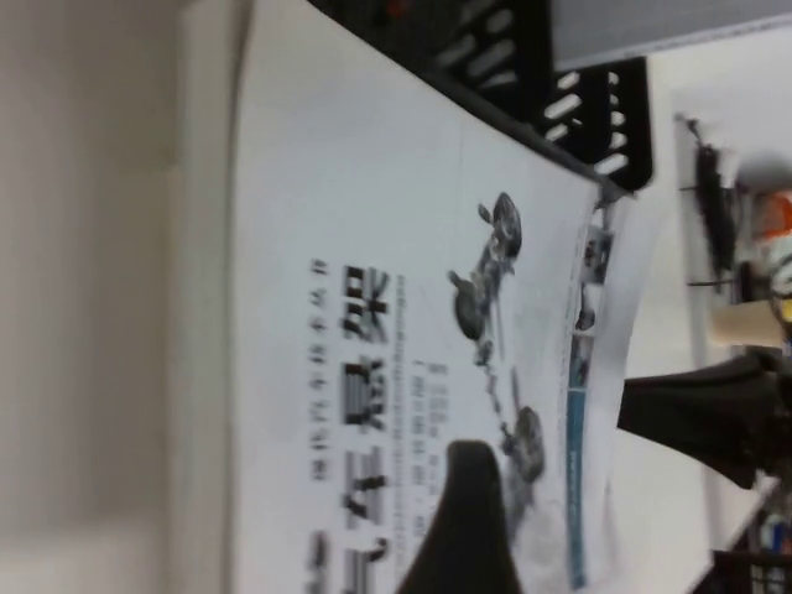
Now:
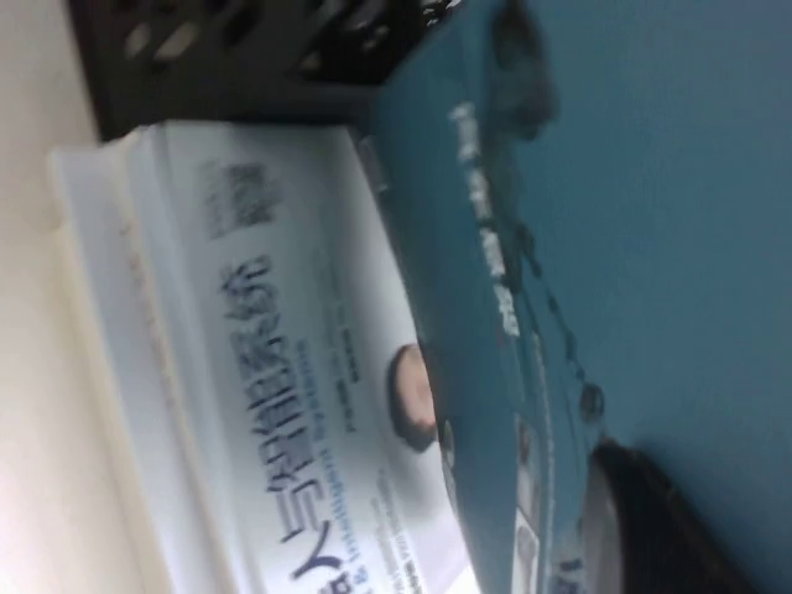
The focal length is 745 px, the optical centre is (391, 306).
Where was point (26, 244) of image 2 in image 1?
[130, 168]
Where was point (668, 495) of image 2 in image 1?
on the gripper
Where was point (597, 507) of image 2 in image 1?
on the gripper
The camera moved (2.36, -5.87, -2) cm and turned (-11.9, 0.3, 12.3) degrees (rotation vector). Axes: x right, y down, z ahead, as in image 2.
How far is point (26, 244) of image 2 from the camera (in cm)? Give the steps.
In image 1: (130, 168)
Lens distortion: small
Corrected for the turn = (130, 168) rotated by (11.9, -0.3, -12.3) degrees = (69, 65)
Shift in y = 65 − 244 = -179 px
Pixels from centre = 65 − 306 = -241 px
Depth = (focal length × move down − pixels from centre × move ahead) ÷ shift = (745 × (-5.87) − (-241) × (-2)) ÷ (-179) = (-4373.15 − 482) ÷ (-179) = -4855.15 ÷ (-179) = 27.1 cm
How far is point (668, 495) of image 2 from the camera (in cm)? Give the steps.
In image 1: it moves with the camera, so can't triangulate
Depth by eye ≈ 9.1 cm
